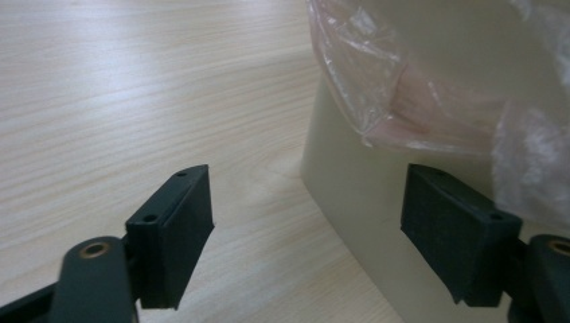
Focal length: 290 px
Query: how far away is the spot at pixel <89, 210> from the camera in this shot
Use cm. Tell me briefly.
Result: 15.4 centimeters, roughly.
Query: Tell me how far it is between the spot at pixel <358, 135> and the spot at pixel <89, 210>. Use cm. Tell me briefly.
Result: About 14.3 centimeters apart.
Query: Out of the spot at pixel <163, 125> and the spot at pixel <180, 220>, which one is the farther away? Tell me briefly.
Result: Looks like the spot at pixel <163, 125>.
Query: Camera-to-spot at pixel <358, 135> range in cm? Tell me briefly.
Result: The depth is 11.5 centimeters.
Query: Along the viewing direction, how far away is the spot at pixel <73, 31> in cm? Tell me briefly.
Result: Looks like 24.9 centimeters.
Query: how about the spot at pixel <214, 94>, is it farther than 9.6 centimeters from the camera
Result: yes
